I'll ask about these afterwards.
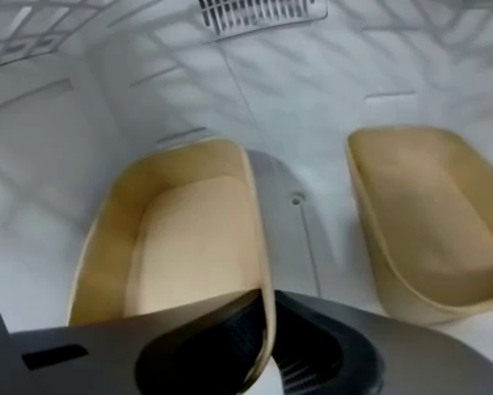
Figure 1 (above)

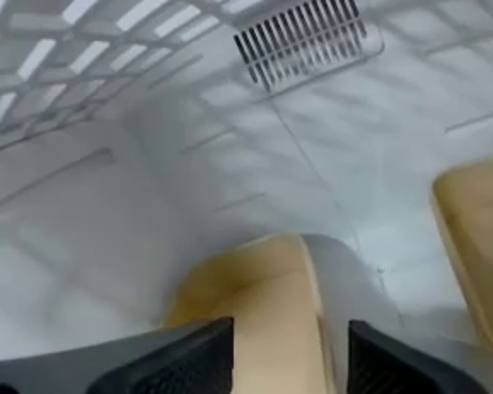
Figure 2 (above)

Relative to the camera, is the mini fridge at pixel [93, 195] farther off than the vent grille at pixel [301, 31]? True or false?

true

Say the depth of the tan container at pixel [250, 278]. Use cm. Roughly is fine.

23

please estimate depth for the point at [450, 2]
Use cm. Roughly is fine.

12

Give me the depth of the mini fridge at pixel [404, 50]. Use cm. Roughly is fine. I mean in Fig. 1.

12

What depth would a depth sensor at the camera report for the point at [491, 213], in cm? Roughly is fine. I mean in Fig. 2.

14

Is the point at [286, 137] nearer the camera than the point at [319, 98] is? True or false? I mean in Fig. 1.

false

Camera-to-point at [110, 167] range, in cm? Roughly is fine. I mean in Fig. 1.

18

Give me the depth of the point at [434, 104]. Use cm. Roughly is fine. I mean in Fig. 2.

15

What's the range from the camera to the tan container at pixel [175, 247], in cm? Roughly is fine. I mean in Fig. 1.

15

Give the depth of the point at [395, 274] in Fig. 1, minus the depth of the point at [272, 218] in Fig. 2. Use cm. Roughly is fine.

-16

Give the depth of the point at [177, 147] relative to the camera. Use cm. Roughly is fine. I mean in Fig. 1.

16

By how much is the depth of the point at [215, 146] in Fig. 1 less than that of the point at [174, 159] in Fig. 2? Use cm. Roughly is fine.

7

